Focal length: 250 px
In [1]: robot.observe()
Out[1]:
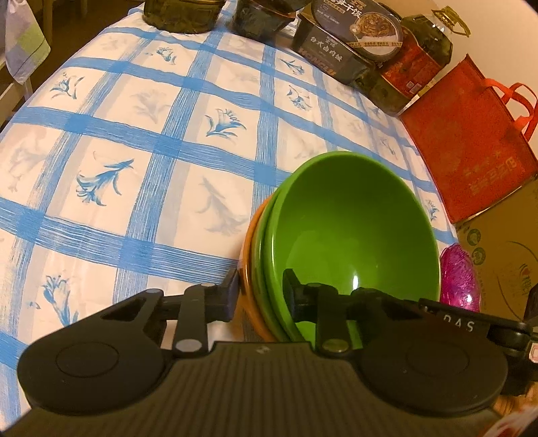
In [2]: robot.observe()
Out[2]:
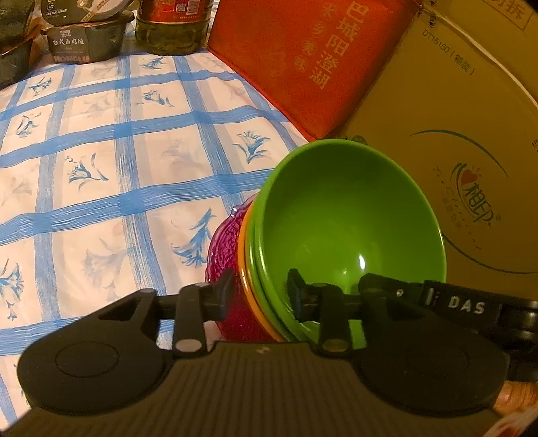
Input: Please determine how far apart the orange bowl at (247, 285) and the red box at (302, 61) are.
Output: It's about 0.325 m.
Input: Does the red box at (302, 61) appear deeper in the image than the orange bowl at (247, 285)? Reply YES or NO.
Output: YES
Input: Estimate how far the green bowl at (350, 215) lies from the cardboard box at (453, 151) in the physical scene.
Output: 0.149 m
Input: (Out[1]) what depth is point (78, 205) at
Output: Its depth is about 0.182 m.
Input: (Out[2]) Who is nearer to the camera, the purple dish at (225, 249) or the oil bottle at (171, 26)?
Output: The purple dish sits closer.
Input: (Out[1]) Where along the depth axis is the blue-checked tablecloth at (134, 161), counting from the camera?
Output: I'd say 0.224 m.
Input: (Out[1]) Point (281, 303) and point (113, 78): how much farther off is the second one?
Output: Estimated 0.144 m.
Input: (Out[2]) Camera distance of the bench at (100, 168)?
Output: That's 0.248 m.
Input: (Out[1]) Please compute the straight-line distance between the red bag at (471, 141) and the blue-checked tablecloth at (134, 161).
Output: Roughly 0.645 m in a straight line.
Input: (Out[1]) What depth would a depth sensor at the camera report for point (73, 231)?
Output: Estimated at 0.172 m.
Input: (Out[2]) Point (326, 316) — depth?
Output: It's roughly 0.078 m from the lens.
